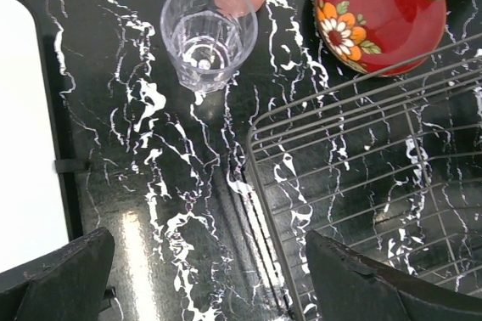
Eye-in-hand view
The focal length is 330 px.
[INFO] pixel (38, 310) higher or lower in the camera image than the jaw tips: lower
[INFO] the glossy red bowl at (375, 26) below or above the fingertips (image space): above
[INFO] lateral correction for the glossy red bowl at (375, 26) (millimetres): right 189
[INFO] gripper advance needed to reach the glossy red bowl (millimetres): 318
